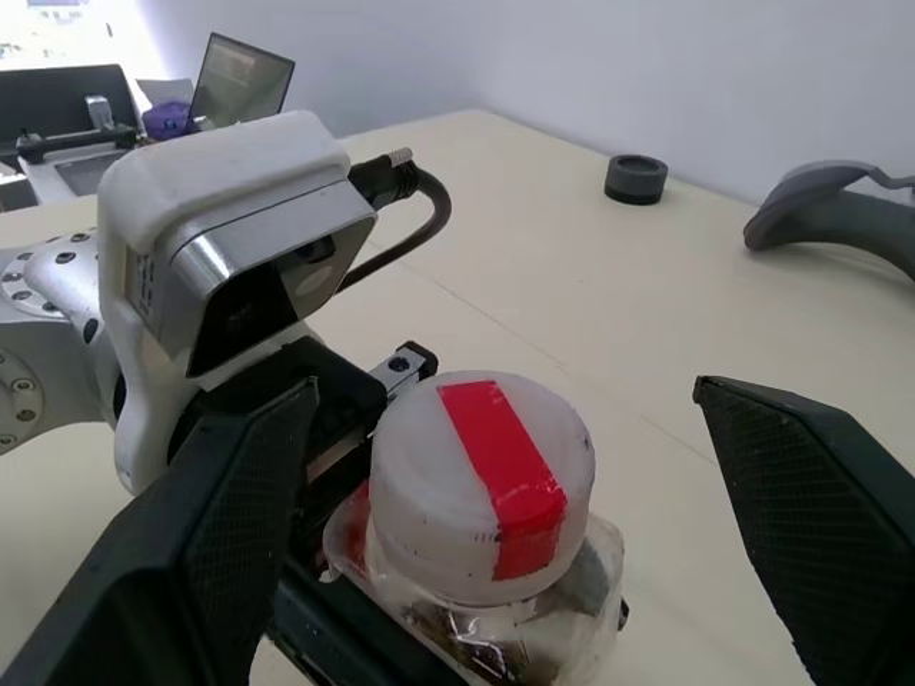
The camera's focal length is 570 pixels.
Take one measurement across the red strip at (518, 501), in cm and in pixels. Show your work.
True size ~ 3.7 cm
Edges: (483, 381), (538, 568)
Apparent size = sqrt((538 - 483)**2 + (568 - 381)**2) = 195 px
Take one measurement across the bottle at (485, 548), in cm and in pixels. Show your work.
True size ~ 5.2 cm
Edges: (413, 634), (585, 429)
Apparent size = sqrt((585 - 413)**2 + (634 - 429)**2) = 268 px
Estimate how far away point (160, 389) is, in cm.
13.0
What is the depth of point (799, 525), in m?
0.074
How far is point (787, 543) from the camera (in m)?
0.077
